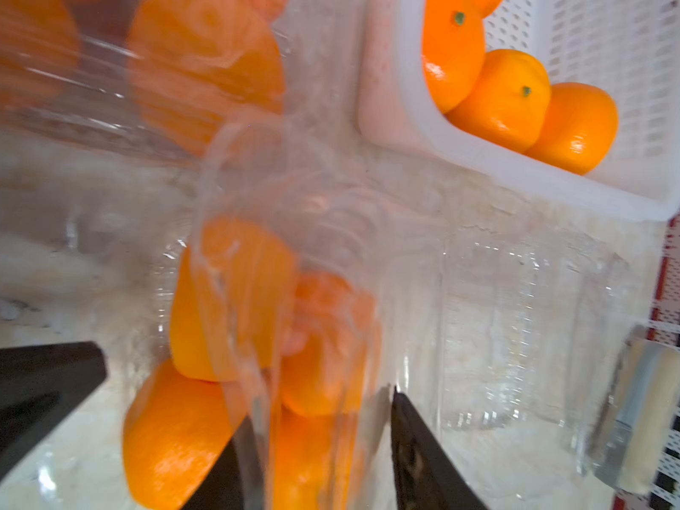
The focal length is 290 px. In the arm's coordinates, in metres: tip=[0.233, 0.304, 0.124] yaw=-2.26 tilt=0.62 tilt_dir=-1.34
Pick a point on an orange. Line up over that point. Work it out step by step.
Orange: pixel (501, 112)
Where the gripper would land: (261, 331)
Error right in the image ~ 0.157 m
Error up in the image ~ 0.145 m
Image right, in the arm's axes = (cos(yaw), sin(yaw)) = (cos(-2.26), sin(-2.26)) = (-0.636, -0.772)
Image up, in the arm's axes = (-sin(yaw), cos(yaw)) = (0.772, -0.636)
Move = error right * image right + error up * image up = 0.157 * (-0.636, -0.772) + 0.145 * (0.772, -0.636) = (0.012, -0.213) m
New position = tip + move = (0.233, 0.304) + (0.012, -0.213) = (0.245, 0.091) m
Length of the move = sqrt(0.012**2 + (-0.213)**2) = 0.213 m
Lined up before the move (within 0.02 m)? 0.213 >= 0.02, so no
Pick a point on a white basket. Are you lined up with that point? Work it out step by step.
White basket: pixel (628, 46)
Where the gripper would land: (261, 331)
Error right in the image ~ 0.278 m
Error up in the image ~ 0.208 m
Image right, in the arm's axes = (cos(yaw), sin(yaw)) = (cos(-2.26), sin(-2.26)) = (-0.636, -0.772)
Image up, in the arm's axes = (-sin(yaw), cos(yaw)) = (0.772, -0.636)
Move = error right * image right + error up * image up = 0.278 * (-0.636, -0.772) + 0.208 * (0.772, -0.636) = (-0.016, -0.347) m
New position = tip + move = (0.233, 0.304) + (-0.016, -0.347) = (0.217, -0.043) m
Length of the move = sqrt((-0.016)**2 + (-0.347)**2) = 0.347 m
Lined up (within 0.02 m)? 0.347 >= 0.02, so no
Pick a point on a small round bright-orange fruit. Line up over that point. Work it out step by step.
Small round bright-orange fruit: pixel (453, 54)
Where the gripper would land: (261, 331)
Error right in the image ~ 0.108 m
Error up in the image ~ 0.169 m
Image right, in the arm's axes = (cos(yaw), sin(yaw)) = (cos(-2.26), sin(-2.26)) = (-0.636, -0.772)
Image up, in the arm's axes = (-sin(yaw), cos(yaw)) = (0.772, -0.636)
Move = error right * image right + error up * image up = 0.108 * (-0.636, -0.772) + 0.169 * (0.772, -0.636) = (0.062, -0.191) m
New position = tip + move = (0.233, 0.304) + (0.062, -0.191) = (0.295, 0.113) m
Length of the move = sqrt(0.062**2 + (-0.191)**2) = 0.201 m
Lined up before the move (within 0.02 m)? 0.201 >= 0.02, so no
